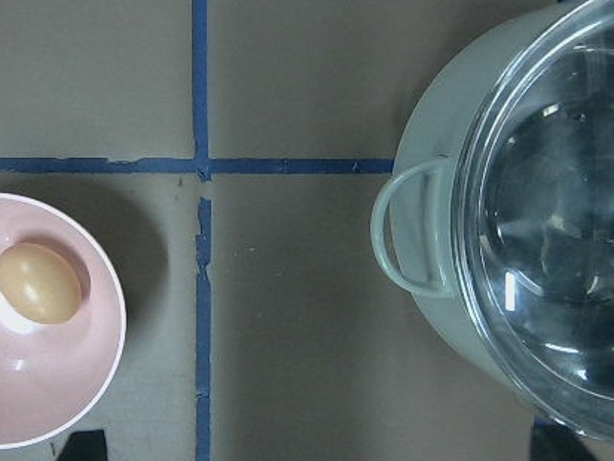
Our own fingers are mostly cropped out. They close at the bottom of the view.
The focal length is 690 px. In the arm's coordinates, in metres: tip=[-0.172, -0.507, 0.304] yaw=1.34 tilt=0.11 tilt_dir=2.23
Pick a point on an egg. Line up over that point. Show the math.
Egg: at (39, 281)
Going straight down, the gripper lands at: (252, 269)
Error right in the image ≈ -0.133 m
Error up in the image ≈ 0.002 m
Image right, in the arm's axes = (cos(yaw), sin(yaw)) = (cos(1.34), sin(1.34)) = (0.229, 0.973)
Image up, in the arm's axes = (-sin(yaw), cos(yaw)) = (-0.973, 0.229)
Move = error right × image right + error up × image up = -0.133 × (0.229, 0.973) + 0.002 × (-0.973, 0.229) = (-0.032, -0.129) m
Target = tip + move = (-0.172, -0.507) + (-0.032, -0.129) = (-0.204, -0.636) m
Length of the move = √((-0.032)² + (-0.129)²) = 0.133 m
Lined up before the move (within 0.02 m)? 0.133 ≥ 0.02, so no
